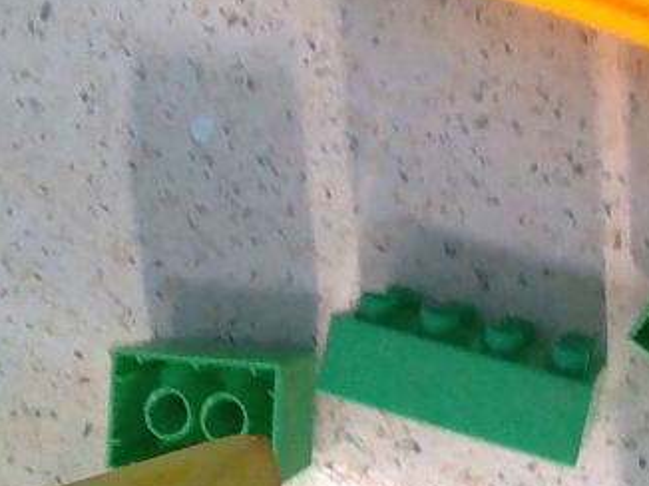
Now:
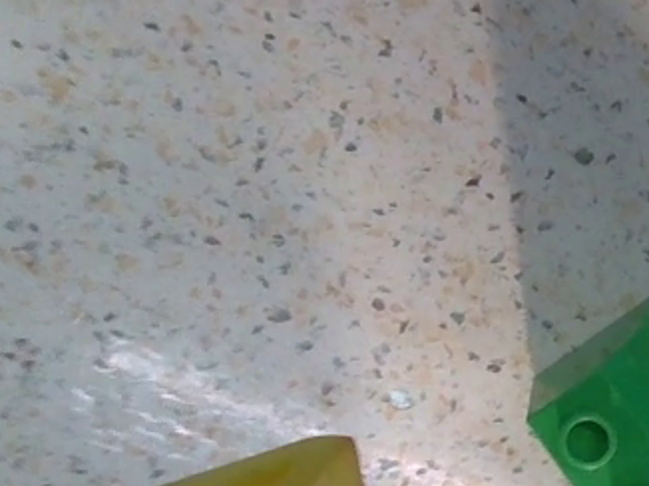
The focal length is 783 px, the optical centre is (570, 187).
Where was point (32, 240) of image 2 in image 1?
out of view
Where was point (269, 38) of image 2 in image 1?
hidden
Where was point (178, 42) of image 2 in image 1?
hidden
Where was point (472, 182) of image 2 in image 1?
out of view
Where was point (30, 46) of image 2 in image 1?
[39, 472]
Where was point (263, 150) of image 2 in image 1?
out of view
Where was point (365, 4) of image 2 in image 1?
hidden
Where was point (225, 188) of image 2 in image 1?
out of view
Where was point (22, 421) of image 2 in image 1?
out of view
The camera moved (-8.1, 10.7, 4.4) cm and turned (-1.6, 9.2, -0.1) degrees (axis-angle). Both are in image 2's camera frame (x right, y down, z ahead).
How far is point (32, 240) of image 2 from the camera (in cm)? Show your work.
In image 1: out of view, so can't triangulate
Depth ≈ 16.0 cm
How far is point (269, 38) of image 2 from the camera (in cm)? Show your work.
In image 1: hidden, so can't triangulate
Depth ≈ 16.0 cm
